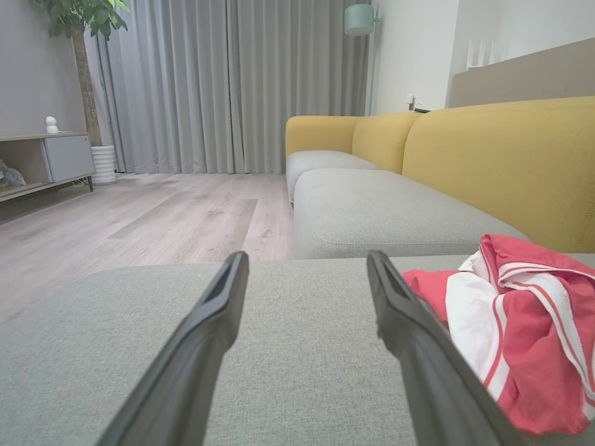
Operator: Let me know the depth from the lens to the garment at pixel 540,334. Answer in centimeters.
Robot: 21.8 cm.
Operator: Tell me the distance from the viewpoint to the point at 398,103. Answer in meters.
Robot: 2.568 m.
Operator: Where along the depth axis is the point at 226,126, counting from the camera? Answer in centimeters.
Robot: 360.5 cm.
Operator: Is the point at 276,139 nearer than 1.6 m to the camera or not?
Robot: No.
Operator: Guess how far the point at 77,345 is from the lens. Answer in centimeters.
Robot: 29.2 cm.
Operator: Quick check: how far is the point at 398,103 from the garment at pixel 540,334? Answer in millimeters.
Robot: 2675 mm.
